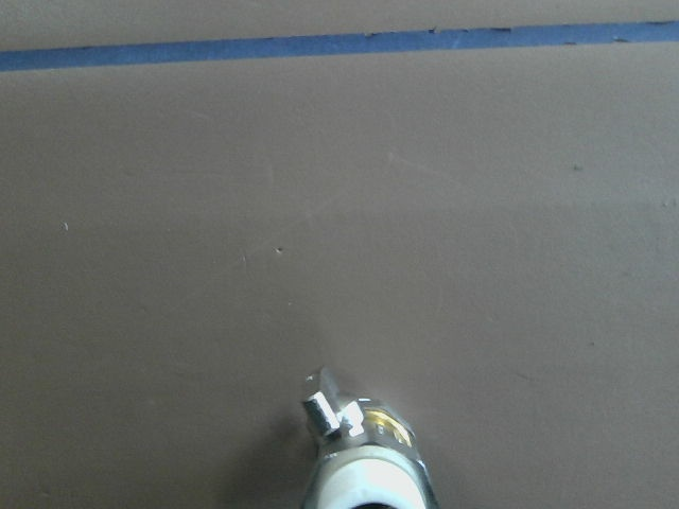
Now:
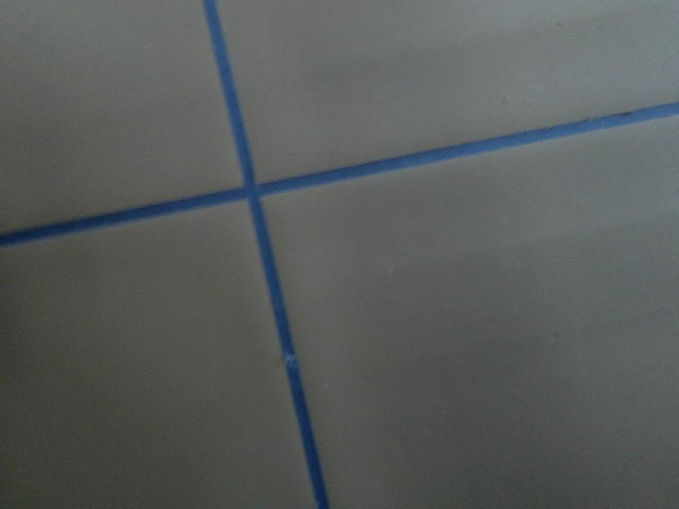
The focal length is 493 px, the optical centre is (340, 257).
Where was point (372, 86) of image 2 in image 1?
out of view
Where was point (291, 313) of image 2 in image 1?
out of view
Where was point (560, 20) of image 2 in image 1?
out of view
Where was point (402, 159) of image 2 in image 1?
[122, 57]
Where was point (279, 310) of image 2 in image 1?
out of view
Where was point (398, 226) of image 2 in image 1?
[96, 159]
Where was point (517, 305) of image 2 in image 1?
[267, 319]
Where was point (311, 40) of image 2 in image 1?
out of view
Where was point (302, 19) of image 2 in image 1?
out of view
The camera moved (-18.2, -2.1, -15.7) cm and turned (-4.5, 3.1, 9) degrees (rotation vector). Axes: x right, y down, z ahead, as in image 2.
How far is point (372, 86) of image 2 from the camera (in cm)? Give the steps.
In image 1: out of view, so can't triangulate
Depth by eye ≈ 38.0 cm
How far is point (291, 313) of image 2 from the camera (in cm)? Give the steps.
In image 1: out of view, so can't triangulate
Depth by eye ≈ 38.2 cm
